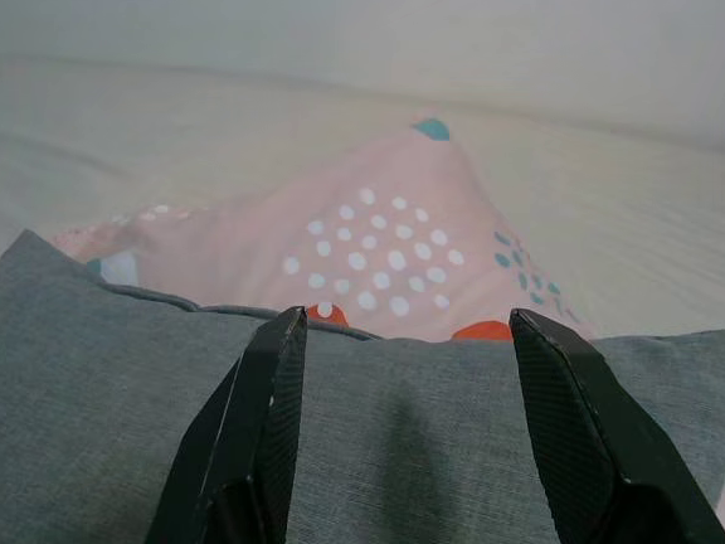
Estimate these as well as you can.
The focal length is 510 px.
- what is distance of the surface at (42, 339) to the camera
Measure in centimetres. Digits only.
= 23.4
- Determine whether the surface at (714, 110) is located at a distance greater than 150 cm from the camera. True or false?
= False
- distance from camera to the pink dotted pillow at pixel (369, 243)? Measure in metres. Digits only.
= 0.369
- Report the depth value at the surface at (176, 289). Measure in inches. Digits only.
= 13.7
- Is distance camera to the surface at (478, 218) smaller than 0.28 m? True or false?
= False
